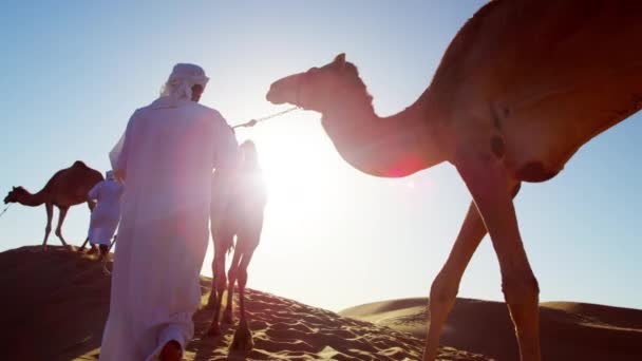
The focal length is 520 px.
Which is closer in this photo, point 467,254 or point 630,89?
point 630,89

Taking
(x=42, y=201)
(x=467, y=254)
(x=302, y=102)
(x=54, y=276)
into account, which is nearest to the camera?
(x=467, y=254)

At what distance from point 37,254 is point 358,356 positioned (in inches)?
484

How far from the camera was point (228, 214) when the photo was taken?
739cm

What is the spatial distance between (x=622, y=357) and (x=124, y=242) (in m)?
18.5

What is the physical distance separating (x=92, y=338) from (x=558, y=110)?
647cm

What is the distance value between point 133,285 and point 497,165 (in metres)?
2.51

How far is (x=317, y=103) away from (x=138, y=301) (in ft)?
9.34

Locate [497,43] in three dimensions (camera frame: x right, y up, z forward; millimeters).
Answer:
(1309, 1012, 3850)

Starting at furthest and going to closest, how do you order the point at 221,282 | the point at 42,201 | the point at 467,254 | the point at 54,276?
the point at 42,201, the point at 54,276, the point at 221,282, the point at 467,254

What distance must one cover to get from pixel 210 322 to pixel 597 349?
16.3 metres

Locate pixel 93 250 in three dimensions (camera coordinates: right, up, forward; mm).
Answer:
(-6463, -1994, 14773)

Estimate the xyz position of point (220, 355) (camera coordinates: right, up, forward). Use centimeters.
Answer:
(-106, -183, 545)

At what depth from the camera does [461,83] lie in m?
3.92

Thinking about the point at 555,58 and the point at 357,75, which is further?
the point at 357,75

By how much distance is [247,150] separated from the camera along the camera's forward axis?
25.8 ft

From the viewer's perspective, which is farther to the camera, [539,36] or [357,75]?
[357,75]

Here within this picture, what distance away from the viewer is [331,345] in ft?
23.1

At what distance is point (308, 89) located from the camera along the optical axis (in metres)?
5.26

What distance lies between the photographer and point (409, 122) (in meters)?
4.47

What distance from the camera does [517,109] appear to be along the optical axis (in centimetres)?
369

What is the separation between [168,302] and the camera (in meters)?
3.01

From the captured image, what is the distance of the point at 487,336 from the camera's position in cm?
2109
